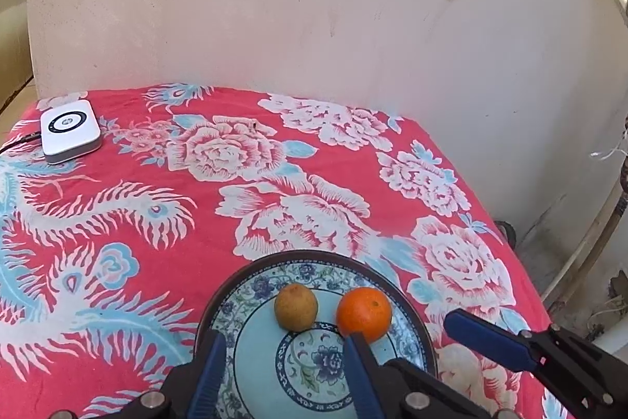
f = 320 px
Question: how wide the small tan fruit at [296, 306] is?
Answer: Probably around 2.5 centimeters.

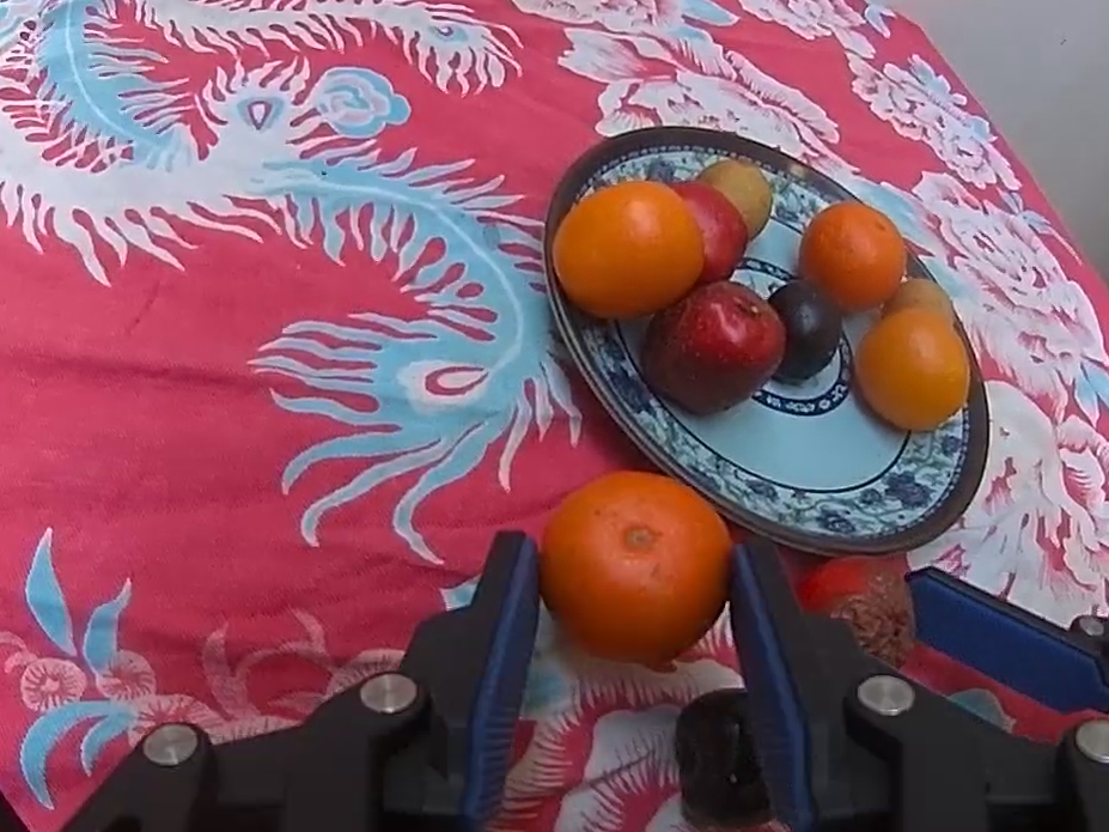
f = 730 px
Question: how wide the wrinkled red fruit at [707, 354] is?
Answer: Probably around 3.3 centimeters.

